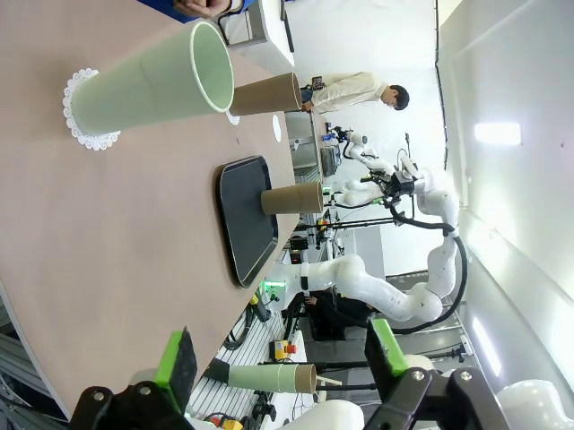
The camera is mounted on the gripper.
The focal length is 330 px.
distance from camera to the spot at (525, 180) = 2.24 meters.
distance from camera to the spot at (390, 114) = 3.25 meters.
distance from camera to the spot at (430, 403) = 0.09 meters.
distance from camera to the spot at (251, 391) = 0.96 meters.
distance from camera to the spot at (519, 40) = 1.78 meters.
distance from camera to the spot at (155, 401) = 0.08 meters.
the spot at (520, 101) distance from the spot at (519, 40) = 0.52 meters.
